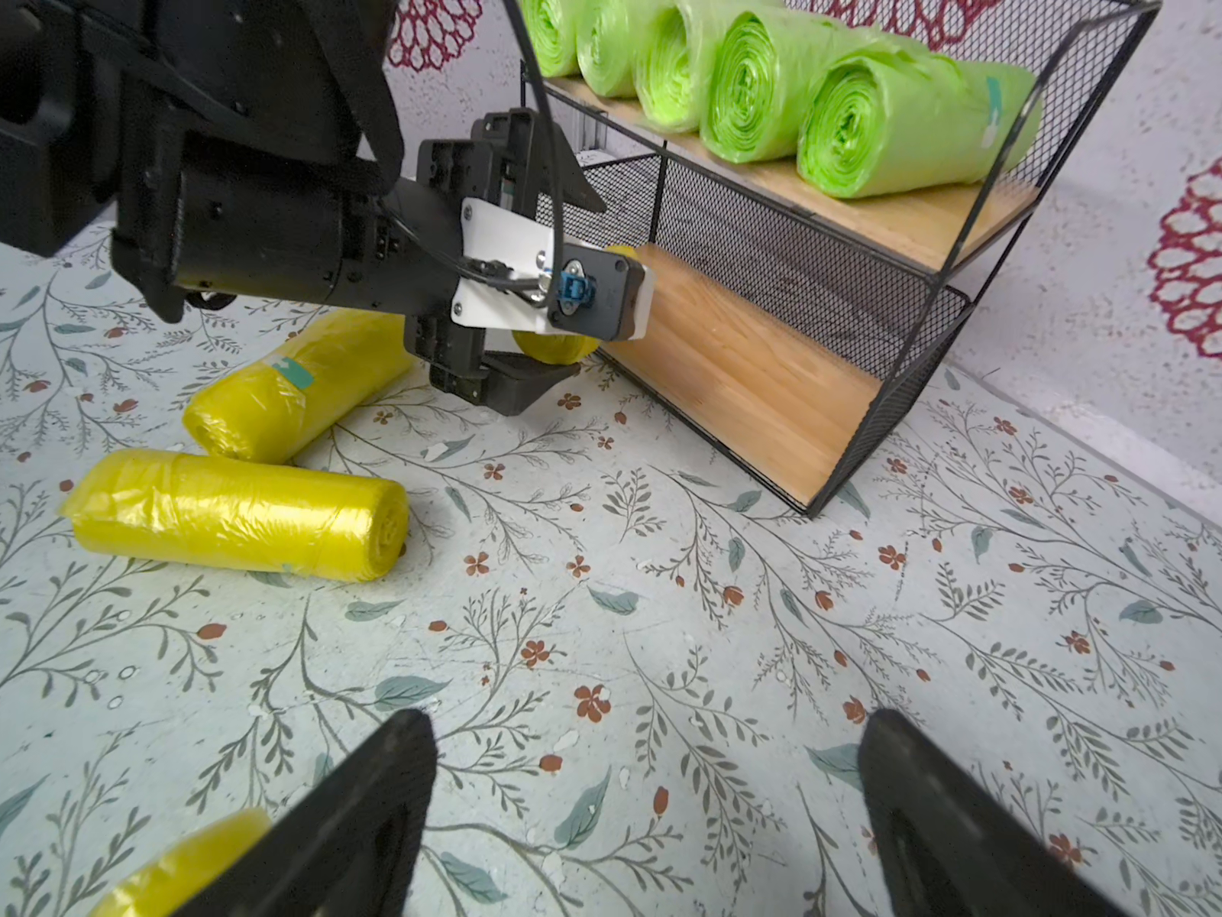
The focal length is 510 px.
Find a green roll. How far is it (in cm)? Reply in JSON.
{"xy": [913, 119], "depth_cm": 21.9}
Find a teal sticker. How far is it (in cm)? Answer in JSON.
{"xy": [287, 367], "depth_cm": 28.9}
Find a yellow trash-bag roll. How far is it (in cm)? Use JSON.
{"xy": [205, 510], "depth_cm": 23.3}
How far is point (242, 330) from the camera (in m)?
0.38
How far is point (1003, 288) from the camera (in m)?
0.47
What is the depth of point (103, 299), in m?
0.38
